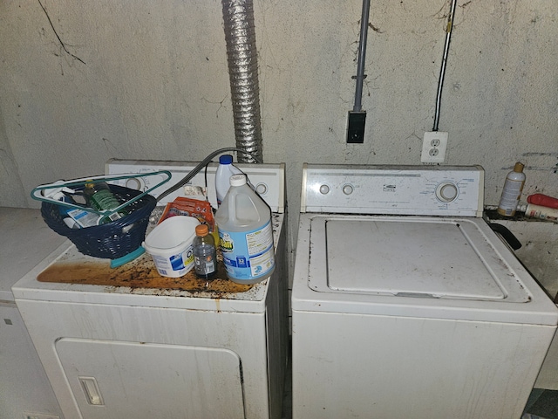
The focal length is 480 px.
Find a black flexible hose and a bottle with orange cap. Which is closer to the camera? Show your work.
Black flexible hose: pixel (201, 167), depth ≈ 167.0 cm
Bottle with orange cap: pixel (204, 253), depth ≈ 131.5 cm
Comparison: 131.5 < 167.0
Closer to the camera: bottle with orange cap
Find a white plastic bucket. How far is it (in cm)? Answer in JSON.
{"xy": [173, 245], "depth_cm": 141.1}
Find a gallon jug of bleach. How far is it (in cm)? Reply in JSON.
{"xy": [245, 233], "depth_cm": 124.1}
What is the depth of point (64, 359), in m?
1.413
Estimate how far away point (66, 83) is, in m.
1.875
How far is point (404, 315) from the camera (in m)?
1.225
